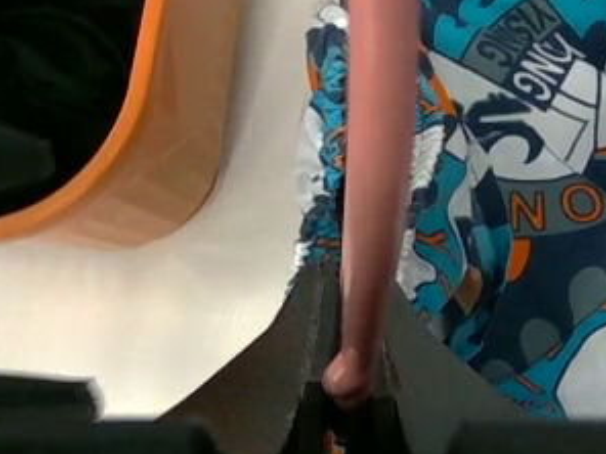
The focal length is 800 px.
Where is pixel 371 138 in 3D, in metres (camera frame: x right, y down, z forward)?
(0.007, -0.009, 0.077)

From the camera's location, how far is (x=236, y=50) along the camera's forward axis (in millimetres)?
516

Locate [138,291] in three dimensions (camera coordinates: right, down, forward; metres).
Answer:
(-0.101, 0.039, 0.505)

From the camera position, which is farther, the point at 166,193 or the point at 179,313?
the point at 179,313

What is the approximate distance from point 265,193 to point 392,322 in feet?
1.27

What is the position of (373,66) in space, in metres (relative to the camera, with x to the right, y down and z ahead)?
(0.007, -0.015, 0.073)

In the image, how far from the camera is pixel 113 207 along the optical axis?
386mm

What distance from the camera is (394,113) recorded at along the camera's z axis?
0.247ft

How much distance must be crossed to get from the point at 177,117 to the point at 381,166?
32.3 cm

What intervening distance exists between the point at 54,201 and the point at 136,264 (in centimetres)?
16.7

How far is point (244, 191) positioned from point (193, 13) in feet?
0.44

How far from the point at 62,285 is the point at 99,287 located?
0.99 inches

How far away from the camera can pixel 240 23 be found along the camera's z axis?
493 millimetres

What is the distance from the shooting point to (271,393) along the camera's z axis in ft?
0.29

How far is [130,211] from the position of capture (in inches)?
16.01

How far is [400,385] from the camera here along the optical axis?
9.1 centimetres

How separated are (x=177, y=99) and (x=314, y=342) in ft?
0.97

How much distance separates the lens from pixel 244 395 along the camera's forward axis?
0.289ft

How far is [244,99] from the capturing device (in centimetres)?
50.9

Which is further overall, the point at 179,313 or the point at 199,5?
the point at 179,313
